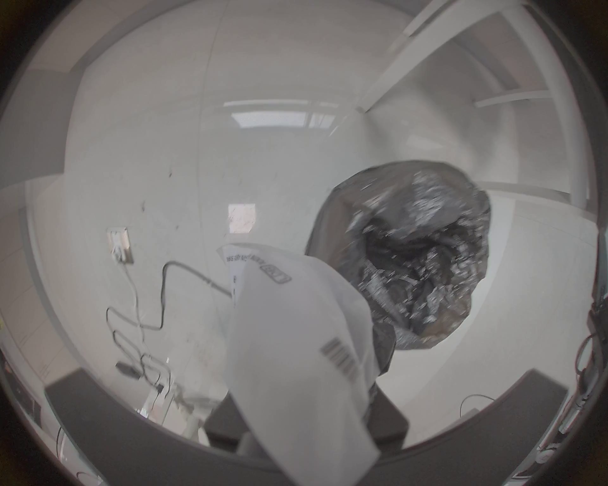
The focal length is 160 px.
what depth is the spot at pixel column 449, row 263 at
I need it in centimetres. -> Depth: 18.4 centimetres.
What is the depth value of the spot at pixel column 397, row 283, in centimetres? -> About 23.1 centimetres.
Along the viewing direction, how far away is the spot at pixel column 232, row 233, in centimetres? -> About 37.0 centimetres from the camera.
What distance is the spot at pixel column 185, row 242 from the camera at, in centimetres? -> The camera is 36.5 centimetres from the spot at pixel column 185, row 242.
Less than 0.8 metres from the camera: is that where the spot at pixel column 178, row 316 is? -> yes
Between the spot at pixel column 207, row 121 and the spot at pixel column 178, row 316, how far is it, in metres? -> I get 0.579 metres.
